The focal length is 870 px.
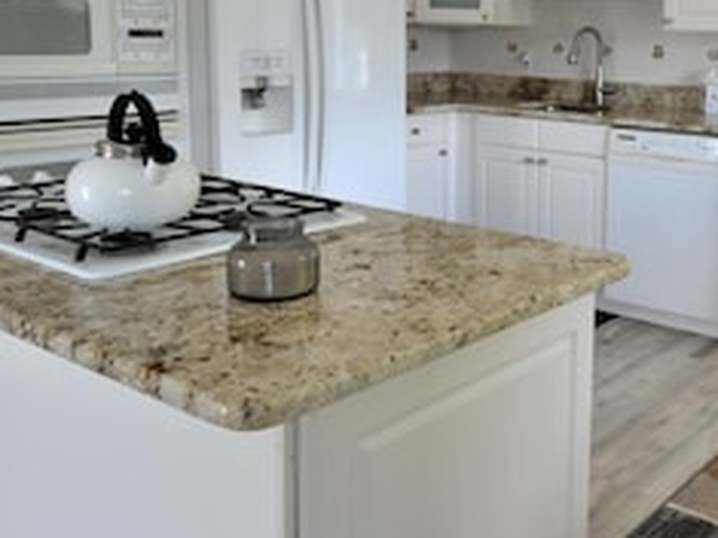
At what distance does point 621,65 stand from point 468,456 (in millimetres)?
3526

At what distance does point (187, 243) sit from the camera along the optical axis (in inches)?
62.7

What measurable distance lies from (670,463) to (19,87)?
7.83 ft

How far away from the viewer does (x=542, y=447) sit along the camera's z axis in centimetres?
143

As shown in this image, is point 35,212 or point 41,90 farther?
point 41,90

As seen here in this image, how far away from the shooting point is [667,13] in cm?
369

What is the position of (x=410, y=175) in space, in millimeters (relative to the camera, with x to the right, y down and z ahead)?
(265, -461, 4274)

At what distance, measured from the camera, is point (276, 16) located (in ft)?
11.2

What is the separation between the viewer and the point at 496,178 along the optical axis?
4.29m

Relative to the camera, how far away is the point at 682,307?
3696 millimetres

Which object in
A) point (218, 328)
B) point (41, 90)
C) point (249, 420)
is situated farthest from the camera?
point (41, 90)

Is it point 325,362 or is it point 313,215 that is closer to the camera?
point 325,362

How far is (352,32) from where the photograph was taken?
142 inches

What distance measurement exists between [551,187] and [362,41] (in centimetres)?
115

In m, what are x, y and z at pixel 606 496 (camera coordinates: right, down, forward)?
(0.73, 0.66, 2.55)

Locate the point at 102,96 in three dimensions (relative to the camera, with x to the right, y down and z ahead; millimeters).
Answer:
(-842, -613, 3213)

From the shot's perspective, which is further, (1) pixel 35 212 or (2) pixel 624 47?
(2) pixel 624 47

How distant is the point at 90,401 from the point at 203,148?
2.20 m

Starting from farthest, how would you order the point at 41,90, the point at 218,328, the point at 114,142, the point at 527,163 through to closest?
the point at 527,163 > the point at 41,90 > the point at 114,142 > the point at 218,328

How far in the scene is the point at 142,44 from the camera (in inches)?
128

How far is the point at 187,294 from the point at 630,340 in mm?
2762

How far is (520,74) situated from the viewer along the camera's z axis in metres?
4.83

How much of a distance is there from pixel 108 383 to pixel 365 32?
2590 mm
